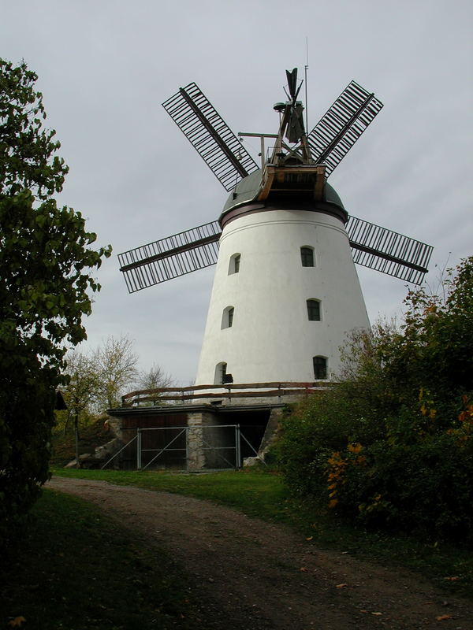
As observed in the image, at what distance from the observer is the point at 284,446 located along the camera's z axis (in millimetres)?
13031

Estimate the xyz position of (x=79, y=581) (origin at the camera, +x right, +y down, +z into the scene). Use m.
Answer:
(-1.79, 3.03, 7.15)

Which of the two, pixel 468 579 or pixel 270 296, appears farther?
pixel 270 296

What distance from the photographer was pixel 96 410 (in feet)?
125

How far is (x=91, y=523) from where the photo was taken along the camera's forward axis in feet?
33.2

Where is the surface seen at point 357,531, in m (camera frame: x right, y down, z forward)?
(1.97, 3.52, 10.23)

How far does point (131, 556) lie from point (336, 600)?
2.85 m

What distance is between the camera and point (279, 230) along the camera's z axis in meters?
23.9

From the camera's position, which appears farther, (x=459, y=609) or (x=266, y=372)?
(x=266, y=372)

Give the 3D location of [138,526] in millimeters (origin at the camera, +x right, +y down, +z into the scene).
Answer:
(-1651, 3560, 10578)

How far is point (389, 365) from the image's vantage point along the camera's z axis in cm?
1284

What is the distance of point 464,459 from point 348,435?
9.66 feet

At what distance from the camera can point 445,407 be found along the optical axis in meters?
10.9

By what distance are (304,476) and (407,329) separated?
11.5ft

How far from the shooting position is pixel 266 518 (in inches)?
454

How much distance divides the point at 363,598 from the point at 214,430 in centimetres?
1427

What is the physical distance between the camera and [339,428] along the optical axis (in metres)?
12.2

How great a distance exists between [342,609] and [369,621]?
41cm

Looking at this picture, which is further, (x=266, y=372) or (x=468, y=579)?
(x=266, y=372)

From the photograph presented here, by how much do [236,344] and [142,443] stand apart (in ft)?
15.9

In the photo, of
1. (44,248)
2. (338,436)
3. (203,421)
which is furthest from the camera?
(203,421)

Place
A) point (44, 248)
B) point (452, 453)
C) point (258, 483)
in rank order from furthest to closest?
point (258, 483), point (452, 453), point (44, 248)

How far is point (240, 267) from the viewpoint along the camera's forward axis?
24.1 meters
